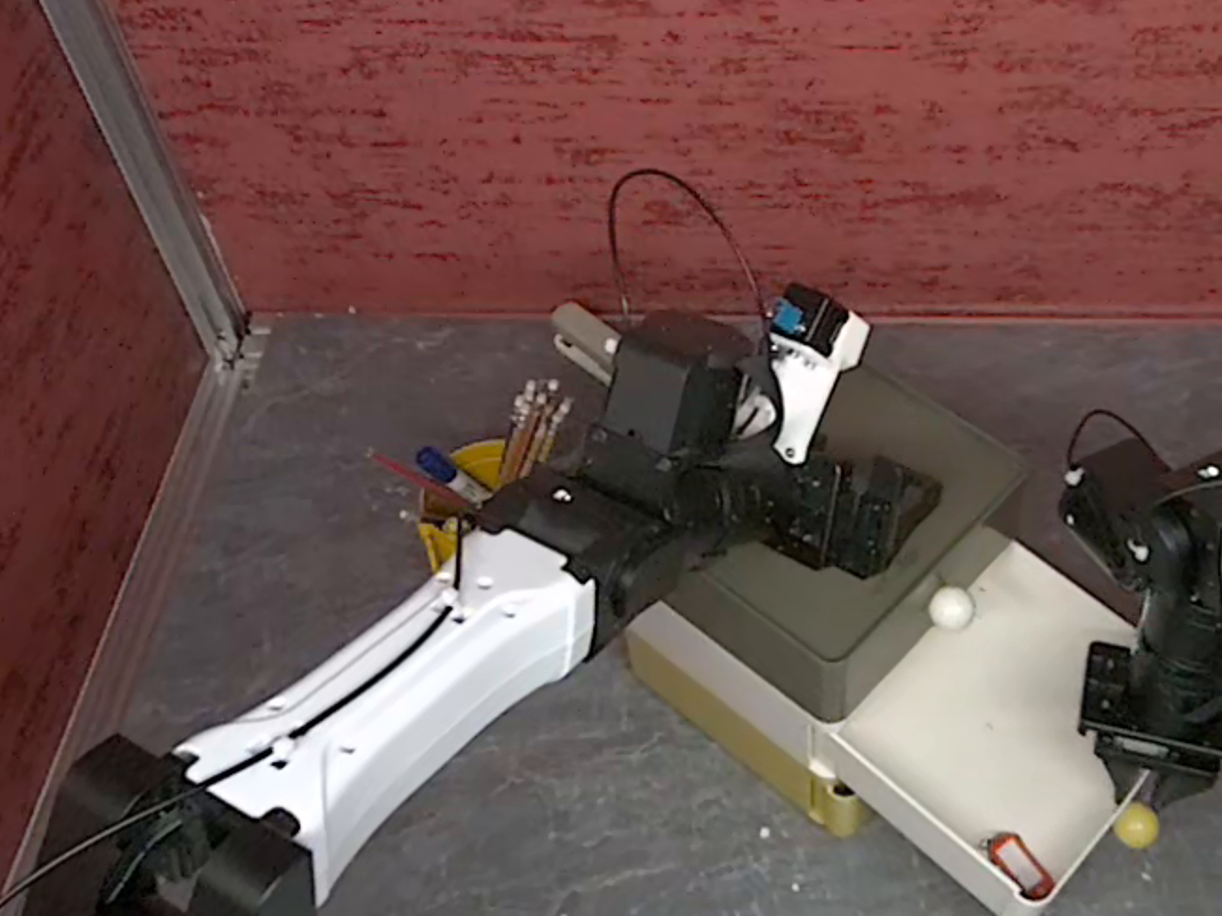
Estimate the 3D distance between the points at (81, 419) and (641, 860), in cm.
55.6
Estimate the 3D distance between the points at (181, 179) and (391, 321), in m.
0.21
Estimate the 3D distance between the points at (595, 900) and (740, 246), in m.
0.57
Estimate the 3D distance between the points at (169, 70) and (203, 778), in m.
0.78
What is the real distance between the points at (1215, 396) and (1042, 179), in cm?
24.7
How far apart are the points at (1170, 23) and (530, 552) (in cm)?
69.2
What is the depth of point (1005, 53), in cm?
104.9
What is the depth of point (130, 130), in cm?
107.5
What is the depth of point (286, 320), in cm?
124.2
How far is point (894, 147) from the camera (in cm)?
112.4
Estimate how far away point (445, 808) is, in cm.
94.1
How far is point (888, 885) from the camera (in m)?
0.91
